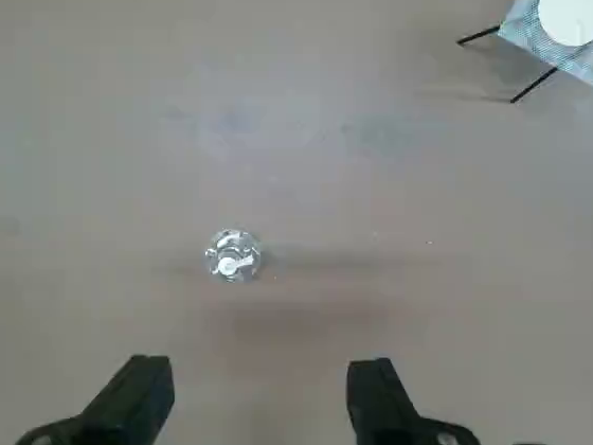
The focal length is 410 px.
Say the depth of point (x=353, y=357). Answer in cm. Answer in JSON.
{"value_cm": 62.8}
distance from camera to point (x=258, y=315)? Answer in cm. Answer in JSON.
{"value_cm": 61.5}
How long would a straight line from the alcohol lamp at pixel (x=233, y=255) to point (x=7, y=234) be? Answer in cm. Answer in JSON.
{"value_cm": 33.2}
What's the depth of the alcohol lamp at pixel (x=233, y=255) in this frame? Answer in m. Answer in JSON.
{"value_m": 0.599}
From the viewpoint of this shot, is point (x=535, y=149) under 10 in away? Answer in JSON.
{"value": false}
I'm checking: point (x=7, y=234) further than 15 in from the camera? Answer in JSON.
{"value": true}
